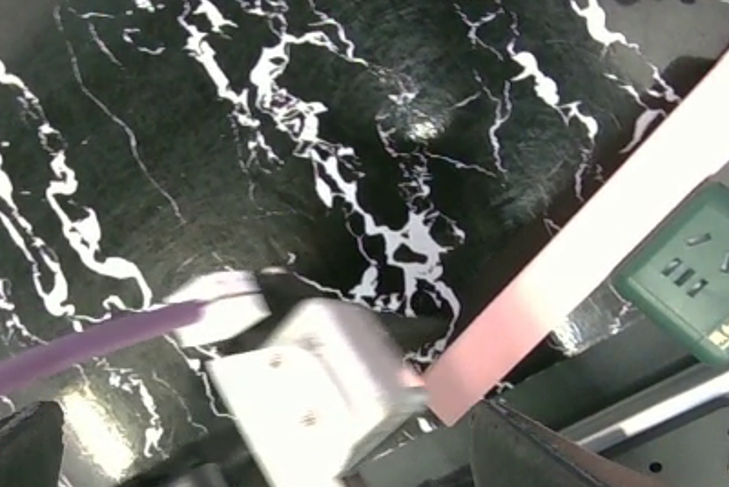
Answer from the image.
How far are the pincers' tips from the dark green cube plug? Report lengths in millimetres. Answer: 228
